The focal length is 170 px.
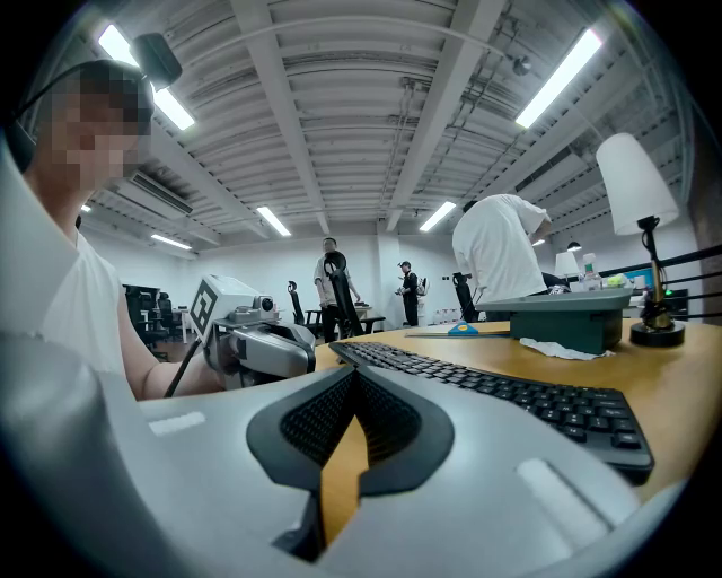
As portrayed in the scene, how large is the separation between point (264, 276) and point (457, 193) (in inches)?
191.37

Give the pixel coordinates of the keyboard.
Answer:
(495,388)

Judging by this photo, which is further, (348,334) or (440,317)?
(440,317)

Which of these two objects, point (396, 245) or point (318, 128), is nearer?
point (318, 128)

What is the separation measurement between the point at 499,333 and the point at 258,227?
4.826m

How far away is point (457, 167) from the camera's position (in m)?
2.283

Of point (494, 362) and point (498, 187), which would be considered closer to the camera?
point (494, 362)

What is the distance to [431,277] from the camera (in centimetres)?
403.7

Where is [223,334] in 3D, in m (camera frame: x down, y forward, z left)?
(0.050, 0.138, 0.135)

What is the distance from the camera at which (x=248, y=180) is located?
2.462 metres

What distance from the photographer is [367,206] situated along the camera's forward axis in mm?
3747

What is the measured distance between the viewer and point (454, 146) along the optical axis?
186.0cm

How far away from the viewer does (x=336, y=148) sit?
2111 millimetres

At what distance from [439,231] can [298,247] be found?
12.333 ft

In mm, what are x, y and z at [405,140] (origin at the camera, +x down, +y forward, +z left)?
(-2035, 1955, -632)

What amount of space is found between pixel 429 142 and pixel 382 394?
2527 millimetres

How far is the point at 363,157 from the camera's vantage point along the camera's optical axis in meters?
2.320

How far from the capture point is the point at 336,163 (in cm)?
240.7
